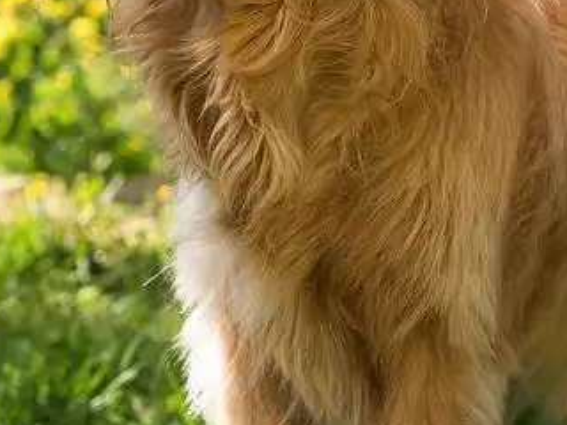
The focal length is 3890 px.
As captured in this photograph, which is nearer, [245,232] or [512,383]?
[245,232]

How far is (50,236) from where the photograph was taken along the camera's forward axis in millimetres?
12381

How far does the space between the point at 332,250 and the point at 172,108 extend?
463 millimetres

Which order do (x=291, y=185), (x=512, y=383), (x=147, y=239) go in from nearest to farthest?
1. (x=291, y=185)
2. (x=512, y=383)
3. (x=147, y=239)

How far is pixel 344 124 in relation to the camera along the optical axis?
7303mm

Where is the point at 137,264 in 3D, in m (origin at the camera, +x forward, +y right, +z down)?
(12.23, -0.46, 0.16)

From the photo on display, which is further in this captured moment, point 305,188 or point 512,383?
point 512,383

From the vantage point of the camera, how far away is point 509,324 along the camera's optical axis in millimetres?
8339

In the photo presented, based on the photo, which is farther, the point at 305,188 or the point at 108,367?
the point at 108,367

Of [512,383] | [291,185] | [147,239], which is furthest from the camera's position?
[147,239]

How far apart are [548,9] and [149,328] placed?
2.78 m

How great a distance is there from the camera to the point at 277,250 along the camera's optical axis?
740 centimetres

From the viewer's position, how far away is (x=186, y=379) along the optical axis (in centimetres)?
834

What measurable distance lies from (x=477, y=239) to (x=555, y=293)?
1.42m

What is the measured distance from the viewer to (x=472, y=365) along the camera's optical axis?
7.56m

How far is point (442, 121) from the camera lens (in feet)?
24.2

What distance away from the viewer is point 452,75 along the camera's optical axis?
738cm

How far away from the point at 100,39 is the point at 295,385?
730cm

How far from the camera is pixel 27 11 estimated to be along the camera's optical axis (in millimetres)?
15713

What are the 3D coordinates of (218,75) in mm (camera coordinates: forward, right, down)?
(7380, -123, -260)

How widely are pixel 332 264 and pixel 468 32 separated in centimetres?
51

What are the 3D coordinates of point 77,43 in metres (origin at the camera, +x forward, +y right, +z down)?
(15.15, -0.80, -0.66)

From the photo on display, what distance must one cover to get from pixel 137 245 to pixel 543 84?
15.4 feet
